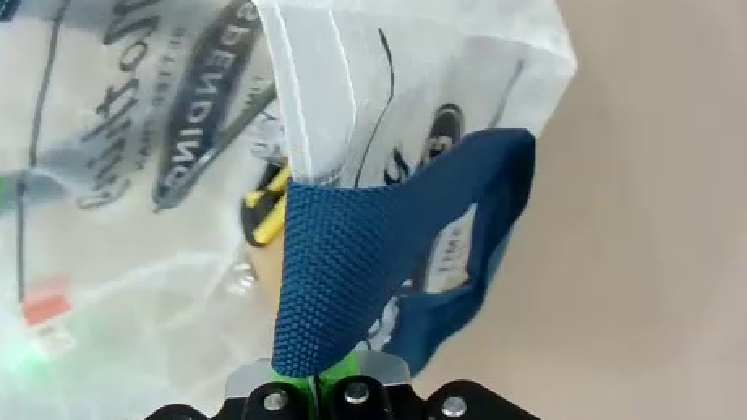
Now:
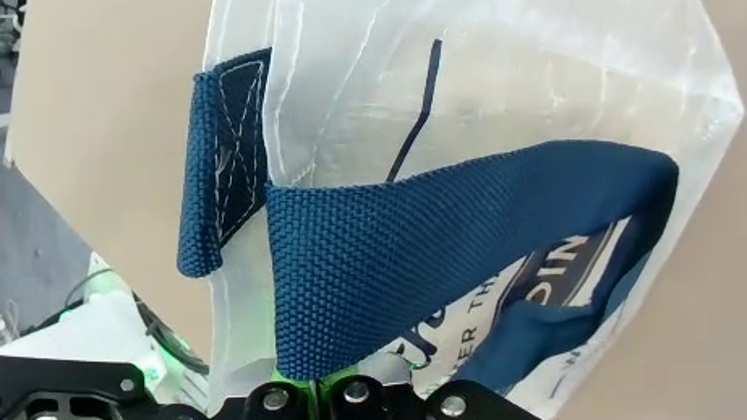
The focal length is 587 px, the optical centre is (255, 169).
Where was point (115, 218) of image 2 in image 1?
out of view
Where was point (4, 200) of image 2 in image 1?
out of view
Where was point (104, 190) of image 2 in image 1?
out of view
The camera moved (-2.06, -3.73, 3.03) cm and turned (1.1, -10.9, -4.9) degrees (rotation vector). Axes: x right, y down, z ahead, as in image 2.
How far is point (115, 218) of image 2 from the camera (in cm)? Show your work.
Same point in image 1: out of view, so can't triangulate
Estimated depth ≈ 62.1 cm
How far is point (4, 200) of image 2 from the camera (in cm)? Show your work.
Same point in image 1: out of view, so can't triangulate
Estimated depth ≈ 286.2 cm
